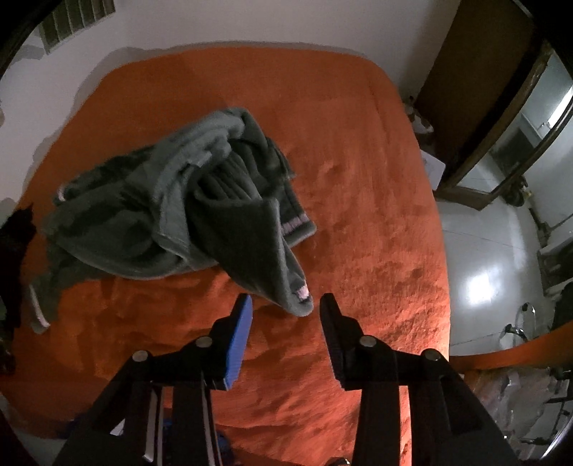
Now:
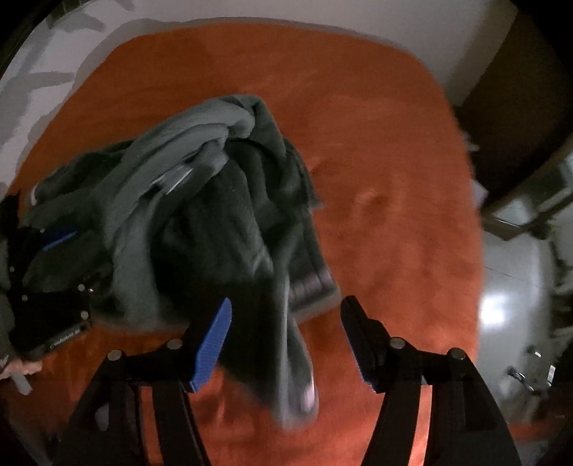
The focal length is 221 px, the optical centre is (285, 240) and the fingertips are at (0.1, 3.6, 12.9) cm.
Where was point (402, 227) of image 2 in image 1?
[357, 183]
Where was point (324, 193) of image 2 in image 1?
[296, 167]
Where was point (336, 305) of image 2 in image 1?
[314, 233]
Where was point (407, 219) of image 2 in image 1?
[360, 178]
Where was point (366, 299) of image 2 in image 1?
[336, 231]
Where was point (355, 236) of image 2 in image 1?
[322, 192]
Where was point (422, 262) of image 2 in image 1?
[377, 205]
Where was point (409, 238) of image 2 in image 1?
[364, 190]
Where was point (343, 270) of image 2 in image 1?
[316, 214]
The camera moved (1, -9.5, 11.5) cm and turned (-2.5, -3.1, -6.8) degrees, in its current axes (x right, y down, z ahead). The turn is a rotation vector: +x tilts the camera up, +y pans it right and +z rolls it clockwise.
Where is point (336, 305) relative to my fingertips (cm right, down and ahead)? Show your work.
In image 1: (314, 233)
Lens distortion: small
With the camera's turn undone = (314, 233) rotated by (2.5, 3.1, 6.8) degrees = (328, 227)
Parallax in y = 227 − 305 = -78 px
Pixels from centre = 227 − 240 = -13 px
Depth = (focal length × move down − pixels from centre × move ahead) ÷ parallax = (221 × (-9.5) − (-13) × 11.5) ÷ (-78) = (-2099.5 − (-149.5)) ÷ (-78) = -1950 ÷ (-78) = 25.0 cm
Right of the camera ≈ 6.2 cm
Down from the camera ≈ 7.7 cm
From the fingertips = (right, down, depth) − fingertips = (6.2, 7.7, 25.0) − (0.1, 3.6, 12.9) = (6.1, 4.1, 12.1) cm
Between the fingers? no
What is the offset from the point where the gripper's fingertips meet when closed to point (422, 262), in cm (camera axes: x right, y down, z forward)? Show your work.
In image 1: (377, 205)
Lens distortion: too large to triangulate
Estimated depth ≈ 28.0 cm
Right of the camera ≈ 20.2 cm
Down from the camera ≈ 3.2 cm
From the fingertips = (right, down, depth) − fingertips = (20.2, 3.2, 28.0) − (0.1, 3.6, 12.9) = (20.1, -0.4, 15.1) cm
Between the fingers? no
